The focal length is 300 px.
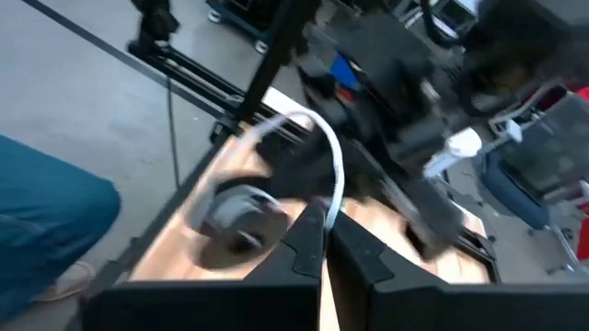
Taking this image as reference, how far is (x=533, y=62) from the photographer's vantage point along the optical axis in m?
0.160

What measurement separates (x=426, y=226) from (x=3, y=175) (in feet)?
2.115

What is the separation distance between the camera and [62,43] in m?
1.523

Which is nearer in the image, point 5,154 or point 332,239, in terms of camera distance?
point 332,239

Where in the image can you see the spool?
(234, 216)

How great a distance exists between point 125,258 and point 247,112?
1.269 ft

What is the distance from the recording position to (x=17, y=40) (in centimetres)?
140.8

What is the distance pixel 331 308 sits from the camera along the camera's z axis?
0.483 meters

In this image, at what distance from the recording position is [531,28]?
0.149 m

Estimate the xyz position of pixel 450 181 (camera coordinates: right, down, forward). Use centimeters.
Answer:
(135.6, 12.7, 260.6)

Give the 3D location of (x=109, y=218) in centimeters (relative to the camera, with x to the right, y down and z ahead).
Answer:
(-36.0, 9.9, 57.1)

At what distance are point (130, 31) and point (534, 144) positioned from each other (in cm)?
274.2

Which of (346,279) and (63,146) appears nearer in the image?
(346,279)

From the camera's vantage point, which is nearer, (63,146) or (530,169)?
(63,146)

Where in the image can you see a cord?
(337, 164)

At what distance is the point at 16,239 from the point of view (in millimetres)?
514

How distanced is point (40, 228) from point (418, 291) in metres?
0.659

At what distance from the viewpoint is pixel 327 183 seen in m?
0.211

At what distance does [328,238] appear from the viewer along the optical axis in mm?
89
